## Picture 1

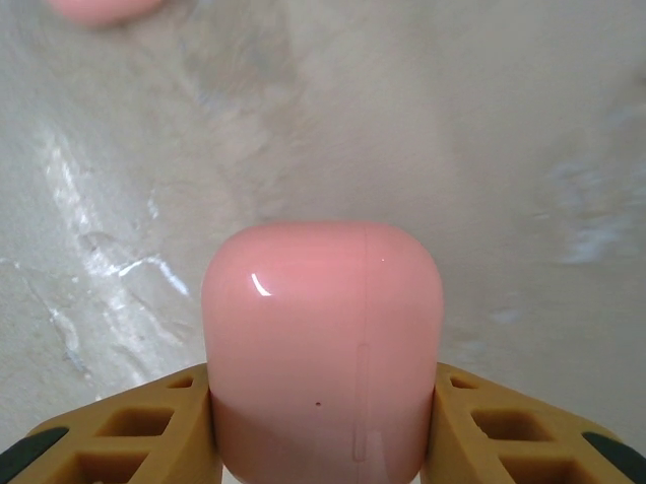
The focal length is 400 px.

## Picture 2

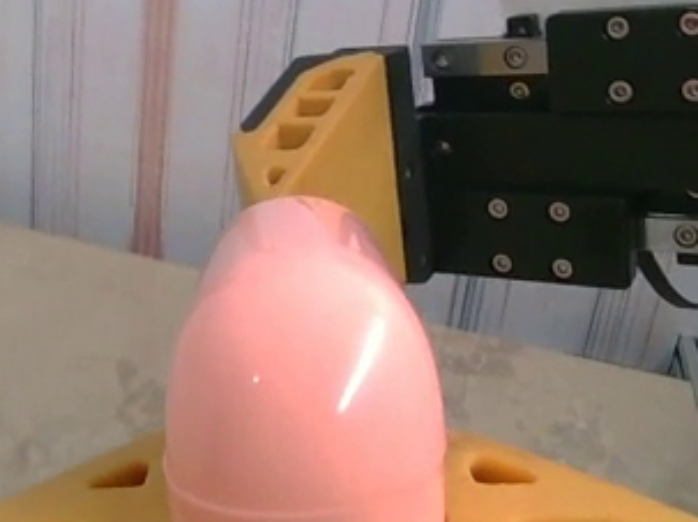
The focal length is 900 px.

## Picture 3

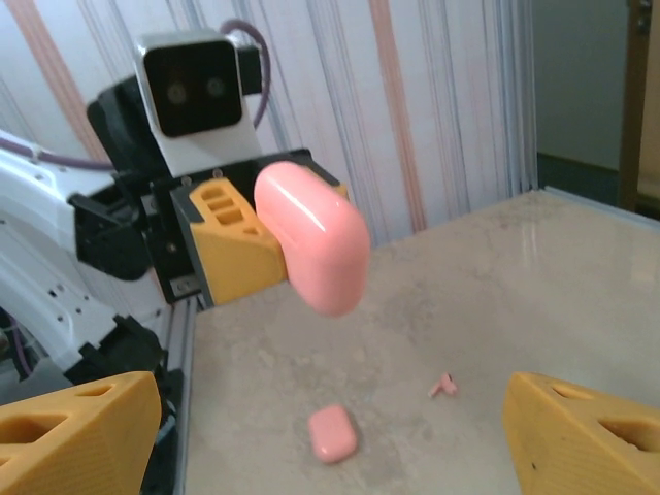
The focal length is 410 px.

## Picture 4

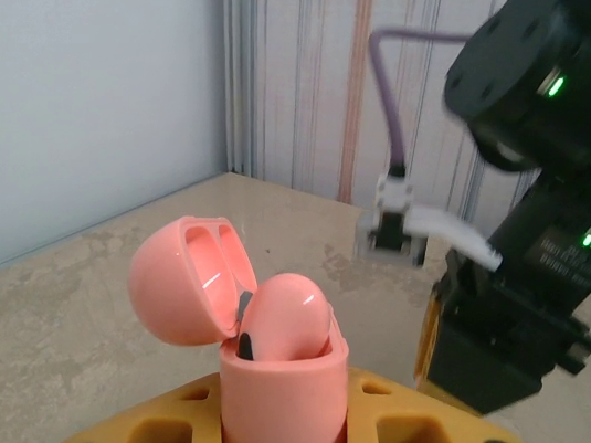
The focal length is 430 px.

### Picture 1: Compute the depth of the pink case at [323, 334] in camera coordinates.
~6.6 centimetres

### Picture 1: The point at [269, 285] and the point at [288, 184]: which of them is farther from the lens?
The point at [288, 184]

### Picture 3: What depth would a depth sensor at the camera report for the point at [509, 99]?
~79.5 centimetres

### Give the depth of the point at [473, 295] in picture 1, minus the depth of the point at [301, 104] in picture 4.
-66.9 centimetres

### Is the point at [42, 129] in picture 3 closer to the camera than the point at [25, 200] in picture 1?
No

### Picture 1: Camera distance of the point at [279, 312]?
~6.6 centimetres

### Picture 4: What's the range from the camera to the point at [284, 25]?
~79.2 centimetres

